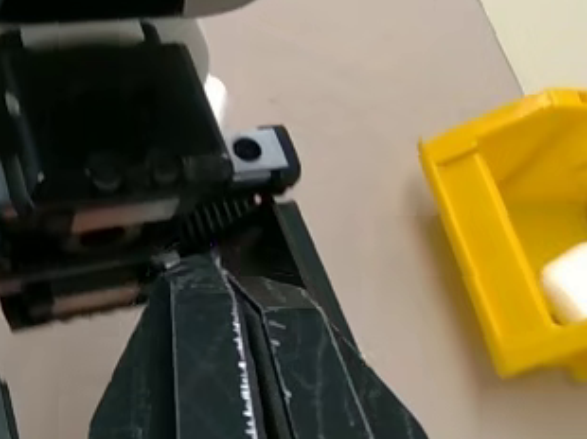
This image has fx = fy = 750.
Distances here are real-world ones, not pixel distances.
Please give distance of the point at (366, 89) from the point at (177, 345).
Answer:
35.6 centimeters
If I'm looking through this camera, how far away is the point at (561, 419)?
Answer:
33.9 centimeters
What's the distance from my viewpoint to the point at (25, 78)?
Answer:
12.0 centimeters
